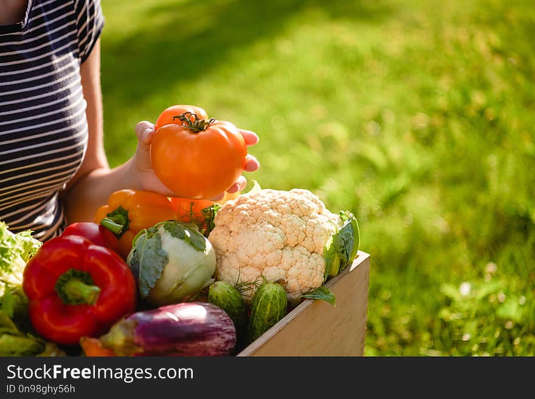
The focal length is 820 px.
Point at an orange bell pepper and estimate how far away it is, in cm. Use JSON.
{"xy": [133, 214], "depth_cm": 86.8}
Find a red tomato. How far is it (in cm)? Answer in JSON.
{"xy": [197, 155], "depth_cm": 85.1}
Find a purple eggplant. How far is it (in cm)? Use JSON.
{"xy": [174, 332], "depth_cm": 71.5}
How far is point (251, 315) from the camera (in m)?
0.800
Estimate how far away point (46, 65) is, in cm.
99.1
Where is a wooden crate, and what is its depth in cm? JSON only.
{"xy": [323, 321], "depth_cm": 85.0}
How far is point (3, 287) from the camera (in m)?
0.745
